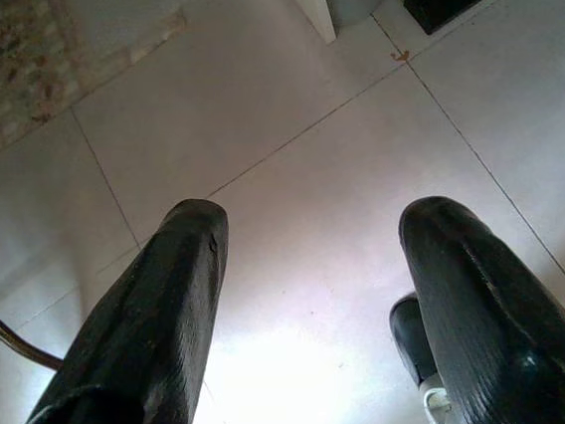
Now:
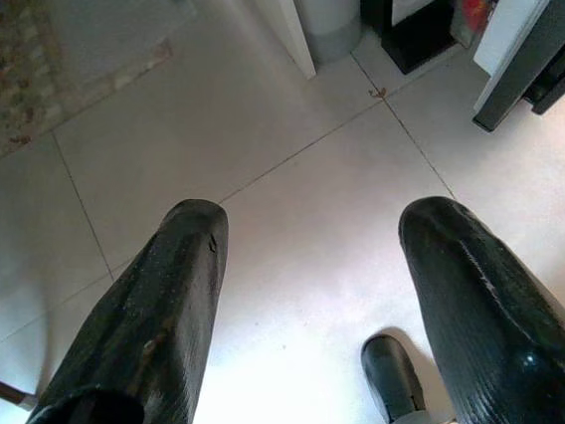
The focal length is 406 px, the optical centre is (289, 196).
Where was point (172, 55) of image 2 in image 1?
[187, 25]
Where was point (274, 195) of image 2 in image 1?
[297, 164]
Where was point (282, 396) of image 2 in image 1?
[312, 360]
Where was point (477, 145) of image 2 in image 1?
[505, 106]
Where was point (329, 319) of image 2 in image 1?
[356, 285]
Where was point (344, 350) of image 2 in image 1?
[372, 315]
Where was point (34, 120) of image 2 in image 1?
[53, 98]
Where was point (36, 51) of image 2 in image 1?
[49, 27]
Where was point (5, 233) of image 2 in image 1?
[33, 210]
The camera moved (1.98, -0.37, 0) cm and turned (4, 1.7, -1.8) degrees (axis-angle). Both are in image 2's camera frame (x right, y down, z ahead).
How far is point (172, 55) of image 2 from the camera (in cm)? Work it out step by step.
Match in image 1: (187, 25)
Lens distortion: small
With the camera's turn undone = (187, 25) rotated by (-4, -1.7, 1.8) degrees = (182, 53)
Parallax in x = 182 - 172 = 10 px
Pixels from centre = 182 - 289 = -107 px
Depth = (focal length * move right - pixels from centre * move ahead) / parallax = (406 * 1.98 - (-107) * 0) / 10 = (803.88 - 0) / 10 = 803.88 / 10 = 80.4 cm
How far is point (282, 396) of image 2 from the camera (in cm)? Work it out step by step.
Match in image 1: (312, 360)
Lens distortion: small
With the camera's turn undone = (312, 360) rotated by (-4, -1.7, 1.8) degrees = (295, 394)
Parallax in x = 295 - 282 = 13 px
Pixels from centre = 295 - 289 = 6 px
Depth = (focal length * move right - pixels from centre * move ahead) / parallax = (406 * 1.98 - 6 * 0) / 13 = (803.88 - 0) / 13 = 803.88 / 13 = 61.8 cm
